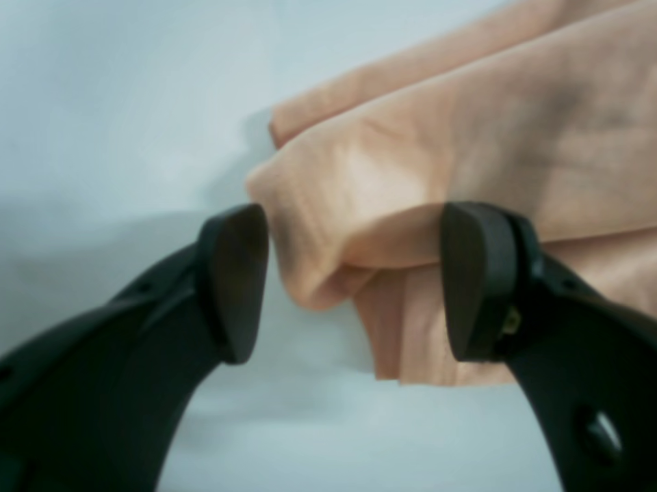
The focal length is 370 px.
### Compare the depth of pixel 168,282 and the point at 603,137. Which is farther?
the point at 603,137

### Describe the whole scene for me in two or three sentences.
A wrist camera looks down at a peach-coloured piece of cloth, folded and bunched up, on a pale bluish-white surface. Two black gripper fingers come in from the lower left and lower right, with part of the cloth between them. The cloth runs out of frame on the right, and the surface on the left is clear.

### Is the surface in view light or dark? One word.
Light

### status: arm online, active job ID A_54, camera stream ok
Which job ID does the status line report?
Job A_54

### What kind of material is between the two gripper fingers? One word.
Fabric

